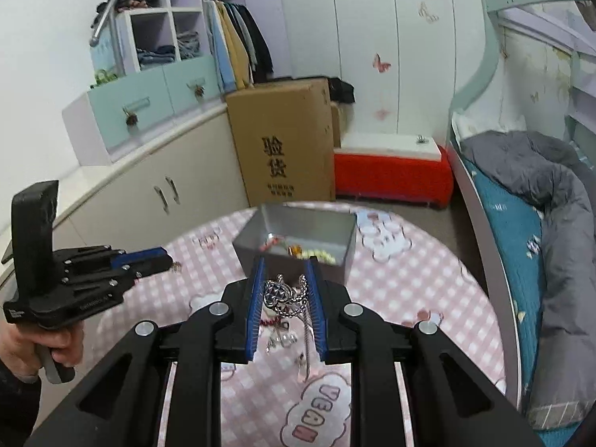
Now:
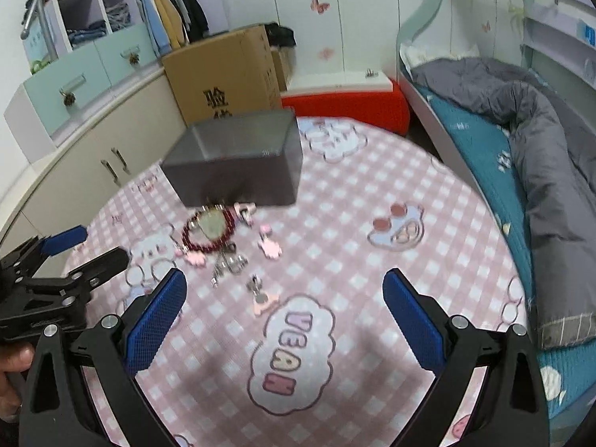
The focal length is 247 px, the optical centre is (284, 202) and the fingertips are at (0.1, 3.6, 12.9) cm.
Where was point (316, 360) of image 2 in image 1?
[336, 421]
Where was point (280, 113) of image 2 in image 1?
[344, 216]
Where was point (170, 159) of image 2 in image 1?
[241, 237]
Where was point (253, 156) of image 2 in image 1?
[319, 261]
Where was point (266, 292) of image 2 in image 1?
[308, 367]
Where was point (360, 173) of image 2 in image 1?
[400, 277]
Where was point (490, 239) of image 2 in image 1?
[490, 347]
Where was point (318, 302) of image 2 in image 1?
[346, 381]
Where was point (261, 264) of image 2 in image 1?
[308, 344]
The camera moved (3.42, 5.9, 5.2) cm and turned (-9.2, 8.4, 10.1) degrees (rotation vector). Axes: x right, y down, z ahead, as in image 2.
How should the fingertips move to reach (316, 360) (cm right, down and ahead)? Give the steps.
Same point in image 1: (336, 421)
Lens distortion: too large to triangulate
Depth ≈ 14.9 cm
Right of the camera ≈ 2.4 cm
Down from the camera ≈ 11.3 cm
From the fingertips = (right, down, depth) - fingertips = (2.4, 11.3, 14.9) - (0.1, 3.6, 12.9) = (2.3, 7.7, 2.0) cm
Is that point where the fingertips would close? no
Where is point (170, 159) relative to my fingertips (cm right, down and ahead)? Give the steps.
Same point in image 1: (241, 237)
Lens distortion: too large to triangulate
Depth ≈ 26.4 cm
Right of the camera ≈ -13.3 cm
Down from the camera ≈ -5.0 cm
From the fingertips = (right, down, depth) - fingertips = (-13.3, -5.0, 26.4) - (0.1, 3.6, 12.9) = (-13.4, -8.6, 13.5) cm
Is that point where the fingertips would close? no
